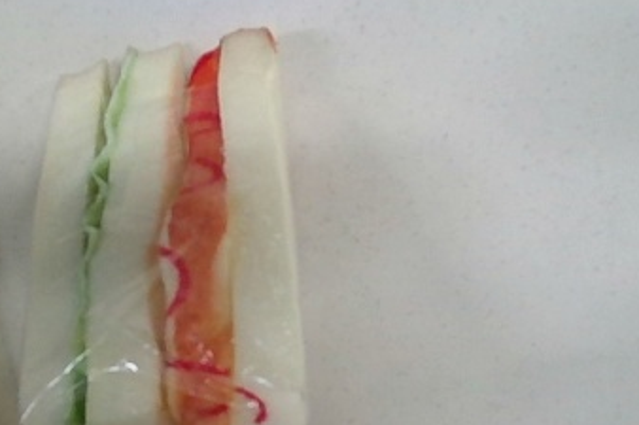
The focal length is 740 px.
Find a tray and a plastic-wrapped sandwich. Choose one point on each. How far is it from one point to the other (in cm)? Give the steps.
Tray: at (571, 46), depth ≈ 17.3 cm
Plastic-wrapped sandwich: at (165, 354), depth ≈ 12.0 cm
Offset across the image ≈ 11.2 cm
Depth offset = 17.3 - 12.0 = 5.3 cm
Total distance = sqrt(offset across the image^2 + depth offset^2) = sqrt(11.2^2 + 5.3^2) = 12.4 cm
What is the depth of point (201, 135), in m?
0.145
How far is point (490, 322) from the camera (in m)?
0.192
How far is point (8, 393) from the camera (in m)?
0.198
